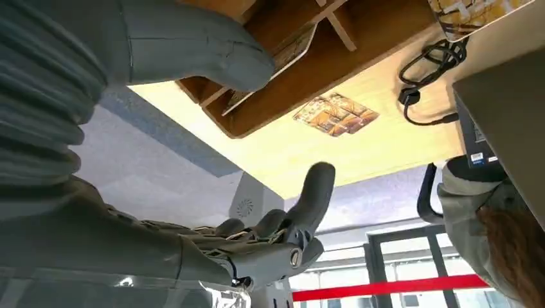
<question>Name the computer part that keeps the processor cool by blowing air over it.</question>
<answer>The cooling fan</answer>
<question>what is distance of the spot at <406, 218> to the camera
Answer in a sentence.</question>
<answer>The depth is 3.214 metres.</answer>
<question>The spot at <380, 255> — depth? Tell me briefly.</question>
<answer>3.458 metres.</answer>
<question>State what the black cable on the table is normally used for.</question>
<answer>Connecting or powering electronics</answer>
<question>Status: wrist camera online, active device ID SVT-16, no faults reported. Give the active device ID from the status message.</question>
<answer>The active device ID is SVT-16.</answer>
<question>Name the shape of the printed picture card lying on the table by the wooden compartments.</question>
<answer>Rectangular</answer>
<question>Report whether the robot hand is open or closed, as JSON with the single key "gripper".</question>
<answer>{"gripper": "open"}</answer>
